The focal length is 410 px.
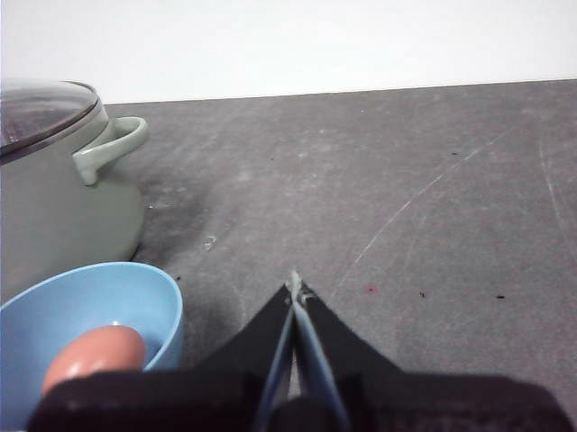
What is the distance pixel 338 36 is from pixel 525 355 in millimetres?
600

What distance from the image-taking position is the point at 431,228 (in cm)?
36.4

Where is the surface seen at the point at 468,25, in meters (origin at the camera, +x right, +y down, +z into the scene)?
(0.275, -0.302, 0.651)

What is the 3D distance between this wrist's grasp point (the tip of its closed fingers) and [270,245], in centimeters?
23.6

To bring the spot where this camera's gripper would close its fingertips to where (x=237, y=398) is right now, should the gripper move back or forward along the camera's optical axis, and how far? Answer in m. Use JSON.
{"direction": "back", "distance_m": 0.081}

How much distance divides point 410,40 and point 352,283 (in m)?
0.523

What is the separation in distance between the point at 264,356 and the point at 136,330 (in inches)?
7.89

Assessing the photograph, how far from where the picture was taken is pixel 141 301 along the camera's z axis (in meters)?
0.278

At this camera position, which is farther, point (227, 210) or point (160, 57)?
point (160, 57)

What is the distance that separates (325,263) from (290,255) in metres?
0.033

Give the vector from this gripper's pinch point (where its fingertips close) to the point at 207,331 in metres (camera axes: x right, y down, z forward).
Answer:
(-0.062, 0.058, 0.157)

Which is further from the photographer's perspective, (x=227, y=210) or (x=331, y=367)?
(x=227, y=210)

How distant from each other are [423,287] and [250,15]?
1.935 feet

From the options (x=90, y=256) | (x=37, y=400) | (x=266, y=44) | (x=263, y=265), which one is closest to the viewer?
(x=37, y=400)

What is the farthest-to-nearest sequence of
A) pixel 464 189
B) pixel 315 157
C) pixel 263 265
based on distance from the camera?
pixel 315 157 > pixel 464 189 > pixel 263 265

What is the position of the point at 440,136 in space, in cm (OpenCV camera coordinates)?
(18.8, -10.2, 53.0)

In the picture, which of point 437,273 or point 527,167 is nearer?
point 437,273

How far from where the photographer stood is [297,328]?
113 millimetres

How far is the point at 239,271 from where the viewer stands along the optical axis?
343 millimetres

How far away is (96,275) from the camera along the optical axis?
0.274 meters

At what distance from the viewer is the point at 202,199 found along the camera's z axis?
1.494 ft

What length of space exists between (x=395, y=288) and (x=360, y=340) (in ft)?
0.730

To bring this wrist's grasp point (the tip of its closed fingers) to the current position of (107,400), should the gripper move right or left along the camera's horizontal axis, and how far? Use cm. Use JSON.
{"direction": "left", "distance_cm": 2.4}

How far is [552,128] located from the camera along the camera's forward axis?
0.514 meters

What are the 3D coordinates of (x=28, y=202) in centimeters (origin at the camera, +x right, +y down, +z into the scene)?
(-16.5, -0.8, 25.3)

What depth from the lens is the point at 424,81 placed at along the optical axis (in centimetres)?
71.3

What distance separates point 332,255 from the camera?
1.141 ft
